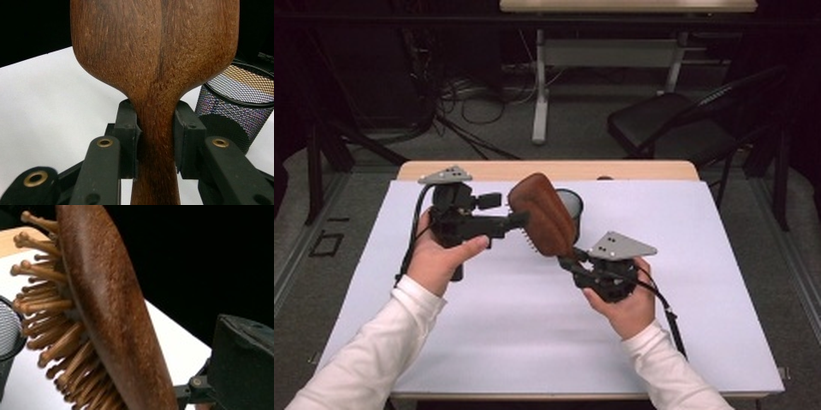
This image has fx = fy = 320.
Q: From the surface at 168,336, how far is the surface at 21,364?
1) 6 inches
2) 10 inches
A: 2
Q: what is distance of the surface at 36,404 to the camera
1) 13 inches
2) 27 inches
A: 1
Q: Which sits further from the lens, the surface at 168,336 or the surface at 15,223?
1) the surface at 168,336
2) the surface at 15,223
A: 2
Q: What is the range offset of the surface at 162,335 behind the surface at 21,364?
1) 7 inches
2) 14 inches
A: 1
